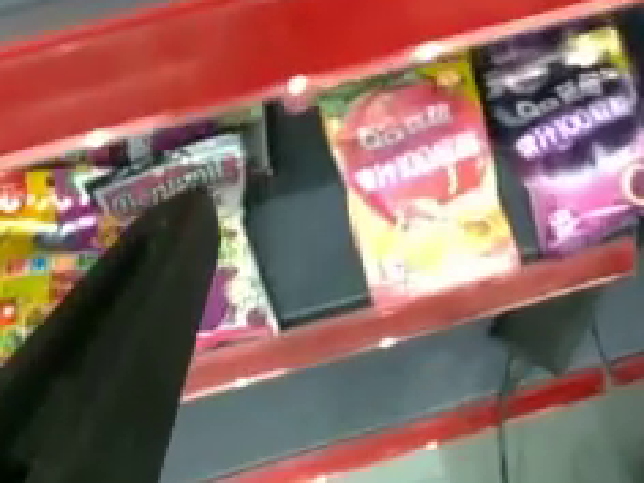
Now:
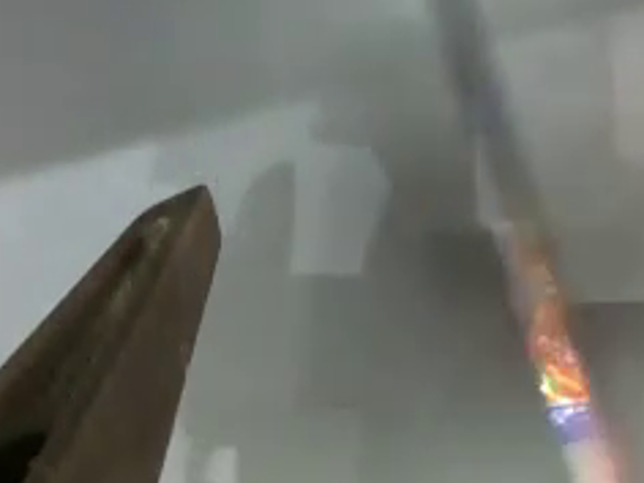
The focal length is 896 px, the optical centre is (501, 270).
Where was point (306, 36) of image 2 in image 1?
out of view
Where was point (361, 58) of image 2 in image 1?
out of view
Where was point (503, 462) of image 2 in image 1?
out of view
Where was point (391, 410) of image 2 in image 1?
out of view
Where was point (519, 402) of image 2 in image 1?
out of view
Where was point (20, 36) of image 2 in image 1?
out of view
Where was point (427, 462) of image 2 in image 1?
out of view
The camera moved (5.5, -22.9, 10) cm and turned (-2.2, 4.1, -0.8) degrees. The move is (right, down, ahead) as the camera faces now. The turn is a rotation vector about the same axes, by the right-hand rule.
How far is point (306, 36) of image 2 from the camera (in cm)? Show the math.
Same point in image 1: out of view, so can't triangulate
Depth: about 19.9 cm
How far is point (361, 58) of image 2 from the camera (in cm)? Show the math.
Same point in image 1: out of view, so can't triangulate
Depth: about 19.9 cm
